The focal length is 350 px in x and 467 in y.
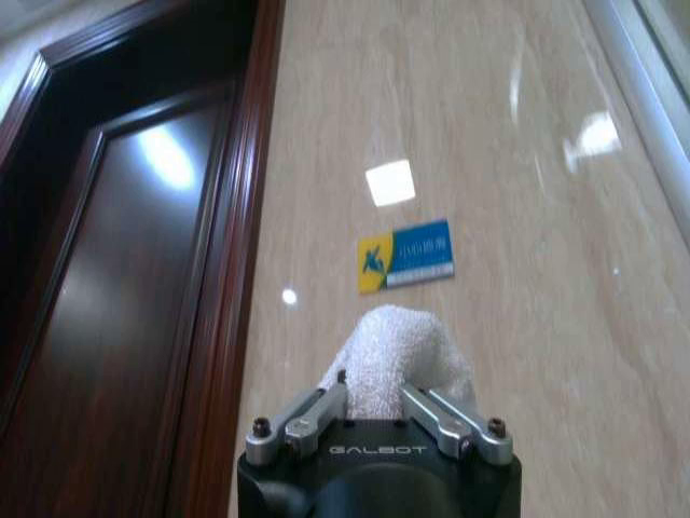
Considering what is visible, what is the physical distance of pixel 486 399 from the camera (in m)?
0.355

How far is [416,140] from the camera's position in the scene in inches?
19.72

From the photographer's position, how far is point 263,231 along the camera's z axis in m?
0.532

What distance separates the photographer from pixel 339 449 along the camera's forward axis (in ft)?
0.415

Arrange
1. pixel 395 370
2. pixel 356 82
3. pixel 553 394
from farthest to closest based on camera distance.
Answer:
pixel 356 82 > pixel 553 394 > pixel 395 370

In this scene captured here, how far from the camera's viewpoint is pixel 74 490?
1.947 feet

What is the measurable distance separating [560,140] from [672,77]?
0.109 m

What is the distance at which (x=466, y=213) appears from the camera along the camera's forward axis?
17.15 inches

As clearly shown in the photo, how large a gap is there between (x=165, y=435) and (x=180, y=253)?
0.267 meters

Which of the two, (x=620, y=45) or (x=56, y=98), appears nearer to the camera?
(x=620, y=45)

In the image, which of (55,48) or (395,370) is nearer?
(395,370)

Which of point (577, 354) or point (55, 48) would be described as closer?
point (577, 354)

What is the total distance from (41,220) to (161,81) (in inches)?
15.88

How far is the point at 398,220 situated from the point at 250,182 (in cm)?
24.3

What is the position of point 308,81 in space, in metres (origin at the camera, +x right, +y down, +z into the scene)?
(-0.069, -0.245, 0.621)

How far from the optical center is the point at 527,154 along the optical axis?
435mm

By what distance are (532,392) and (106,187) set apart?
3.227ft

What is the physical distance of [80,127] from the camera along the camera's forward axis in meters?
0.994

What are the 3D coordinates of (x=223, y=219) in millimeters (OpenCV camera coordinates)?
(-247, -69, 696)

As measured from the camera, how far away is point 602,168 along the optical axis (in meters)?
0.396

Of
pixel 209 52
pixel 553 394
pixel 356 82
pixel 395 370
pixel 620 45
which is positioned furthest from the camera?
pixel 209 52

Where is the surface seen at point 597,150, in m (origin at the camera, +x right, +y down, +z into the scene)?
(0.292, -0.101, 0.405)

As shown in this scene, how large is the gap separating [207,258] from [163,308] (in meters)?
0.110
